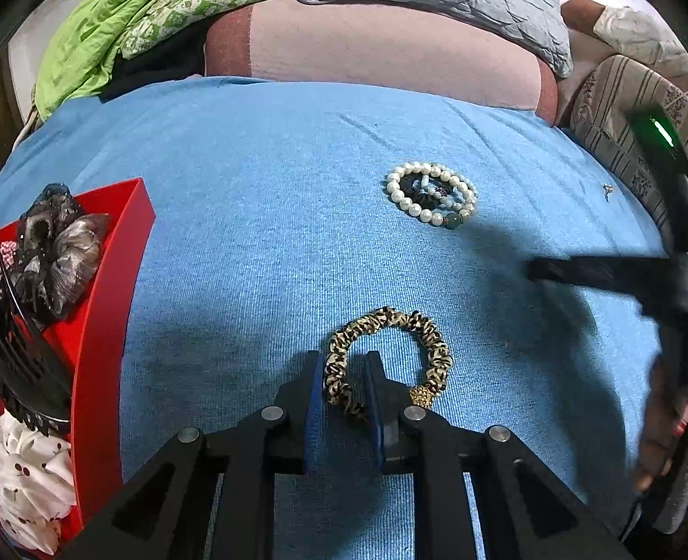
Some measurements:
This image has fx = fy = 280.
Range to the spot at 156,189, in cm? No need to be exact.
Roughly 18 cm
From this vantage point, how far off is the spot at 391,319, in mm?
Roughly 137 mm
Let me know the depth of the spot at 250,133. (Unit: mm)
Roughly 240 mm
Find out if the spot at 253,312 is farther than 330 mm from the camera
No
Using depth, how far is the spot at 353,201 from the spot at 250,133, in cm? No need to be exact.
Roughly 14 cm
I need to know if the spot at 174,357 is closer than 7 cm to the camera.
No
